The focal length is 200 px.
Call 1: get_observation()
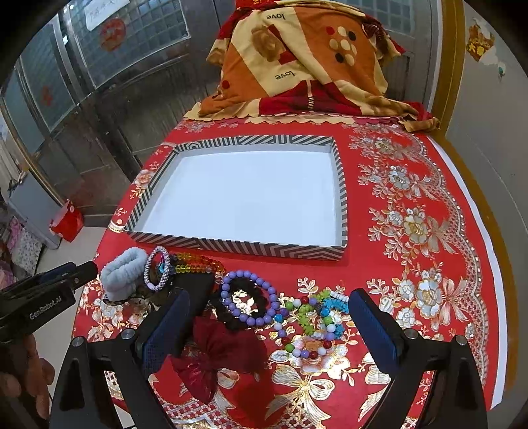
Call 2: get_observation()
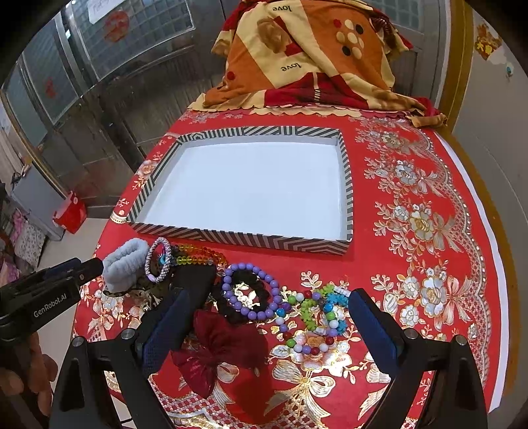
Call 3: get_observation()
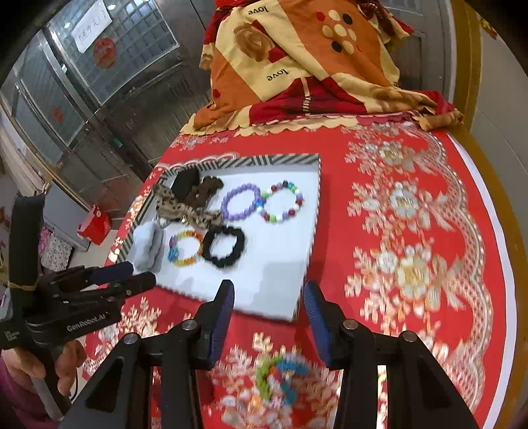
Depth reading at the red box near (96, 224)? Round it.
176 centimeters
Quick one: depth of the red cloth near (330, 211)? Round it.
27 centimeters
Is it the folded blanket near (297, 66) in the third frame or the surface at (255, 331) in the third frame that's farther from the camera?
The folded blanket near (297, 66) in the third frame
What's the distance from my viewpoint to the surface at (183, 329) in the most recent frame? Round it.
7 centimeters
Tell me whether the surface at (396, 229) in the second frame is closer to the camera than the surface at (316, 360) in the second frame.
No
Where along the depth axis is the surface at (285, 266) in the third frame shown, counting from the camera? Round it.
24 centimeters
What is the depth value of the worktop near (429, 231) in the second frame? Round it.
23 centimeters
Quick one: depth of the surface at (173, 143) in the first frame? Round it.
46 centimeters
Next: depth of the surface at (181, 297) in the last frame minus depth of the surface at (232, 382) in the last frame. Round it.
7 centimeters
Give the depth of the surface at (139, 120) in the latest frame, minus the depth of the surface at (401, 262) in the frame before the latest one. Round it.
56 centimeters
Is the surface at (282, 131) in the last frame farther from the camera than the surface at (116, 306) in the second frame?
Yes
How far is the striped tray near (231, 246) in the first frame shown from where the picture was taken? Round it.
24 centimeters
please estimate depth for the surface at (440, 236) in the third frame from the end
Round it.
23 centimeters
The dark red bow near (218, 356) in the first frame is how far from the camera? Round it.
18 centimeters
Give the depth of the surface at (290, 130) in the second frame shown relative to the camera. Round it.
33 centimeters
